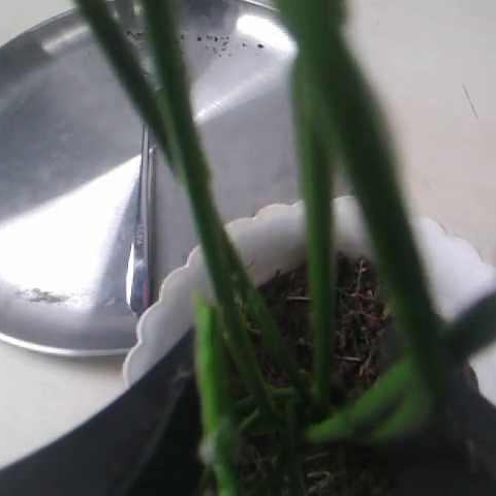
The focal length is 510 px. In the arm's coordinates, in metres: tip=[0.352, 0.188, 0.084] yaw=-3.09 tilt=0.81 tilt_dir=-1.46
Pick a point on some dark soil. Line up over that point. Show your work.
Dark soil: pixel (338, 470)
Going straight down, the gripper lands at: (311, 411)
Gap right in the image ≈ 0.009 m
Gap up in the image ≈ -0.022 m
Image right, in the arm's axes = (cos(yaw), sin(yaw)) = (cos(-3.09), sin(-3.09)) = (-0.999, -0.052)
Image up, in the arm's axes = (-sin(yaw), cos(yaw)) = (0.052, -0.999)
Move = gap right * image right + gap up * image up = 0.009 * (-0.999, -0.052) + (-0.022) * (0.052, -0.999) = (-0.010, 0.022) m
Goal = tip + move = (0.352, 0.188) + (-0.010, 0.022) = (0.342, 0.210) m
Length of the move = sqrt((-0.010)^2 + 0.022^2) = 0.024 m
Lined up before the move (within 0.02 m)? 0.024 >= 0.02, so no
